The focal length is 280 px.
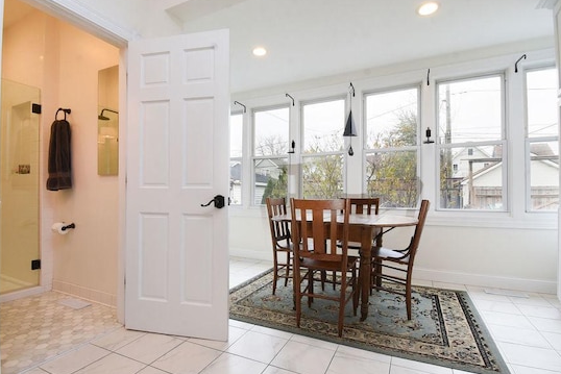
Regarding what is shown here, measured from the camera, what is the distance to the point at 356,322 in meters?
2.32

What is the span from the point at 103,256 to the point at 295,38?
9.79 ft

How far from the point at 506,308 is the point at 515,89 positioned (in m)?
2.35

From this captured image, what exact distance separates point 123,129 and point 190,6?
3.71 feet

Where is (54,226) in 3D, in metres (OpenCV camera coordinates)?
(-2.25, 0.40, 2.67)

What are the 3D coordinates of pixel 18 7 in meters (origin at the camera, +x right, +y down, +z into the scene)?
(-2.79, -1.90, 2.86)

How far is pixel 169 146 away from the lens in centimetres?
205

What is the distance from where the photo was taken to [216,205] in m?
1.95

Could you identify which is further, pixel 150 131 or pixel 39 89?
pixel 39 89

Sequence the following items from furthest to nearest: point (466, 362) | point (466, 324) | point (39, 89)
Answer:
1. point (39, 89)
2. point (466, 324)
3. point (466, 362)

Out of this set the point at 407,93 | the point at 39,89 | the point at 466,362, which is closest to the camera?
the point at 466,362

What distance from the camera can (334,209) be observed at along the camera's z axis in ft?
6.88

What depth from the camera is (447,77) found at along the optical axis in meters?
3.63

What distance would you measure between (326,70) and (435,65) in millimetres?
1315

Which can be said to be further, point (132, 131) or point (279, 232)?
point (279, 232)

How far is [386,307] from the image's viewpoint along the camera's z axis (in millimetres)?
2630

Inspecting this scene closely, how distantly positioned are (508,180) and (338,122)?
6.94 feet

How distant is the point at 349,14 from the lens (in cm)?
276

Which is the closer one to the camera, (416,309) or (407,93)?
(416,309)

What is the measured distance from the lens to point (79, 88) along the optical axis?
269cm

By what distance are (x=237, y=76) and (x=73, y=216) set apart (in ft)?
9.15

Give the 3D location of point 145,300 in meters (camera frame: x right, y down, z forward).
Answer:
(-1.02, 0.86, 2.06)

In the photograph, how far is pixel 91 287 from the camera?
2583 mm
